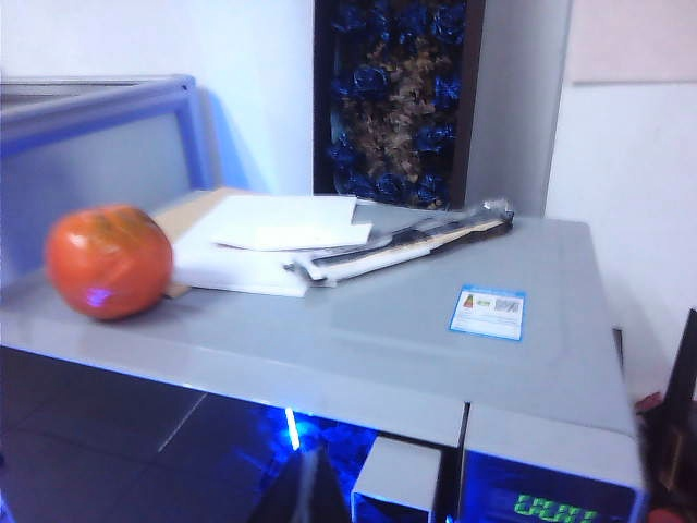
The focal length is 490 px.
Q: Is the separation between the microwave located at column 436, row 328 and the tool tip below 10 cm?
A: No
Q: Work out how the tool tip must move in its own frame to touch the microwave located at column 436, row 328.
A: 5.7 cm right, then 12.3 cm down, then 18.8 cm forward
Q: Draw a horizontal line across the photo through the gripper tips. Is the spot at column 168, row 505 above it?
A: No
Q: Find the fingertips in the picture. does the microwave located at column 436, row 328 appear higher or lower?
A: Higher
